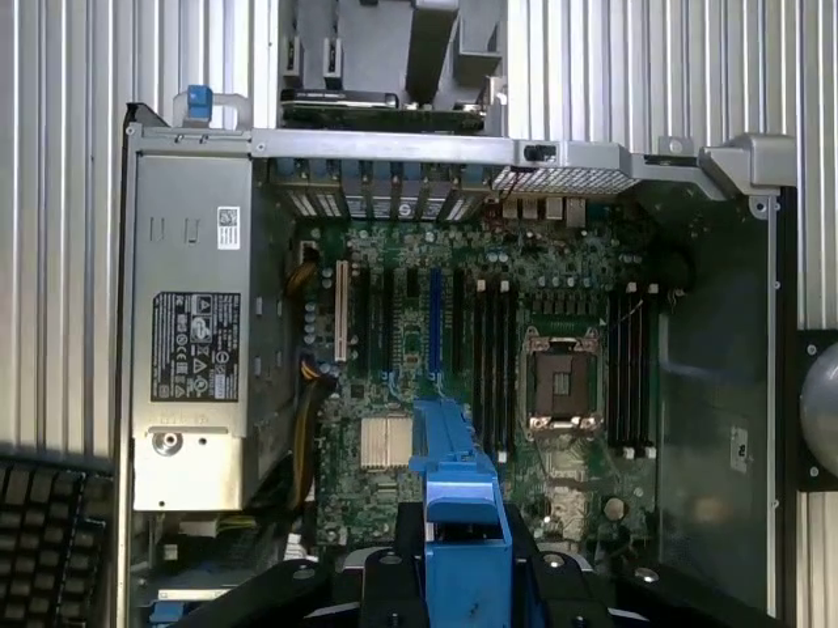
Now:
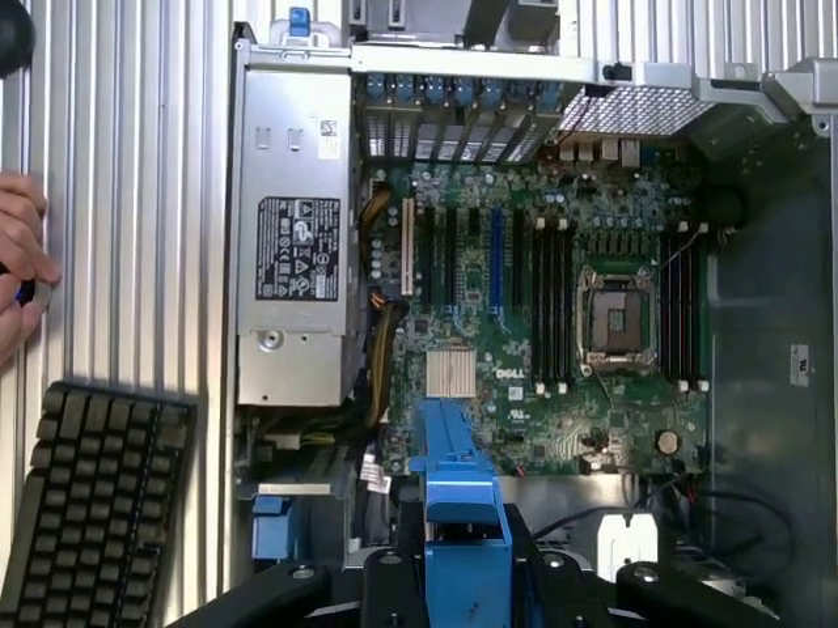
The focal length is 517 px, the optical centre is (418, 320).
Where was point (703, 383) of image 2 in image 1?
[650, 450]
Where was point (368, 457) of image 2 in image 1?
[293, 537]
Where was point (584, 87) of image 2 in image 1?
[507, 166]
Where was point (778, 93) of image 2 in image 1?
[714, 171]
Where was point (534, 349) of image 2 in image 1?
[475, 415]
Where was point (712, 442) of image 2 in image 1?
[661, 509]
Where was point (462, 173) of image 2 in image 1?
[401, 231]
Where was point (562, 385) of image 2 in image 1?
[502, 453]
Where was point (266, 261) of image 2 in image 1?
[162, 360]
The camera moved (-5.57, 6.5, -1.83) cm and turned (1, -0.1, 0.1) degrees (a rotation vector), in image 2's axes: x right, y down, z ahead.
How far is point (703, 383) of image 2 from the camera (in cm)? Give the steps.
In image 1: (650, 450)
Lens distortion: small
Corrected for the turn = (650, 450) rotated by (-1, 0.1, -0.1) degrees = (652, 459)
Disparity in y = 459 - 383 = 76 px
Pixels from centre = 459 - 320 = 139 px
Depth = (focal length * move down - pixels from centre * move ahead) / disparity = (517 * 6.5 - 139 * (-1.83)) / 76 = (3360.5 - (-254.37)) / 76 = 3614.87 / 76 = 47.6 cm
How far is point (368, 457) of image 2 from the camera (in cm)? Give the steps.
In image 1: (293, 537)
Lens distortion: small
Corrected for the turn = (293, 537) rotated by (-1, 0.1, -0.1) degrees = (293, 548)
Disparity in y = 548 - 457 = 91 px
Pixels from centre = 548 - 320 = 228 px
Depth = (focal length * move down - pixels from centre * move ahead) / disparity = (517 * 6.5 - 228 * (-1.83)) / 91 = (3360.5 - (-417.24)) / 91 = 3777.74 / 91 = 41.5 cm
